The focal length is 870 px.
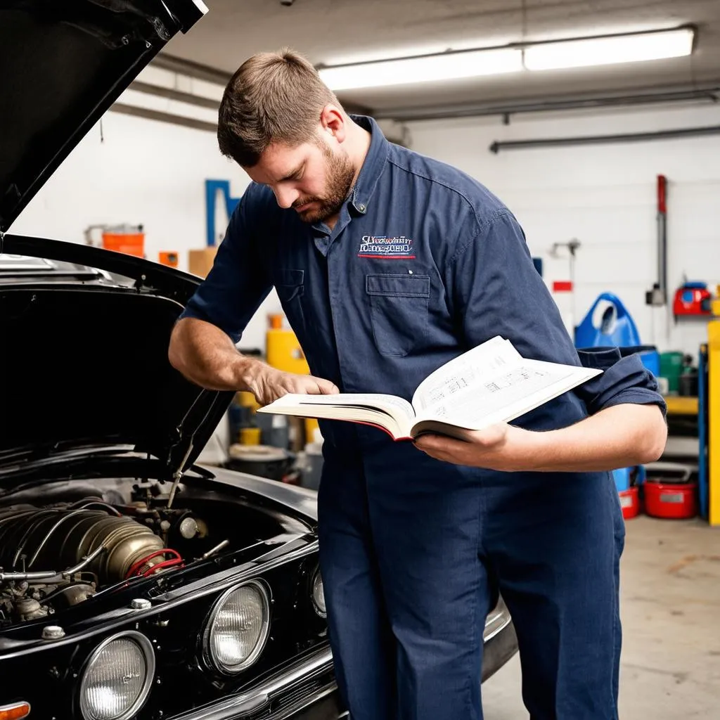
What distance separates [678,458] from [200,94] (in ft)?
16.8

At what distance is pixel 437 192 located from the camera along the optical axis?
1.61 meters

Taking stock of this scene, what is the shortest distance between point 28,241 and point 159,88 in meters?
5.06

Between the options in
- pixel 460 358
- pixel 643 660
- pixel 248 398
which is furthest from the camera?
pixel 248 398

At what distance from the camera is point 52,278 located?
202 cm

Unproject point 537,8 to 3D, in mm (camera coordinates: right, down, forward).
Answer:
(1145, -2269, 5582)

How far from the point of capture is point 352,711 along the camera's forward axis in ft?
5.73

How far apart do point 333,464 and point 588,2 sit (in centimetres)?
472

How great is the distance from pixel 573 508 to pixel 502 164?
25.0 ft

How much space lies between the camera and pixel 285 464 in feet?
19.6

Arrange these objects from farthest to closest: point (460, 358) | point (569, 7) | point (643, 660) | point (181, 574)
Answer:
point (569, 7), point (643, 660), point (181, 574), point (460, 358)

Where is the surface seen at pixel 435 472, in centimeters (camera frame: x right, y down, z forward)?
(14, 21, 159)

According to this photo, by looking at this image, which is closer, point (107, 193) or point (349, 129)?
point (349, 129)

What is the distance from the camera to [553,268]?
8.55 metres

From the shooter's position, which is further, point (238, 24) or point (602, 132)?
point (602, 132)

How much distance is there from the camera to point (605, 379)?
1.59 m

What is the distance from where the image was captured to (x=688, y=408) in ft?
22.1

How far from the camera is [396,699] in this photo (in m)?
1.75

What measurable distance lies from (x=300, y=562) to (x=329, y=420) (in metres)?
0.53

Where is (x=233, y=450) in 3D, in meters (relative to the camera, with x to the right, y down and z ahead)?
(-0.89, 0.63, 6.04)

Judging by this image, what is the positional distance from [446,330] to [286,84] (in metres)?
0.53

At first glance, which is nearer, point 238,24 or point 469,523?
point 469,523

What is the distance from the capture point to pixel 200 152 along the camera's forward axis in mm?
7336
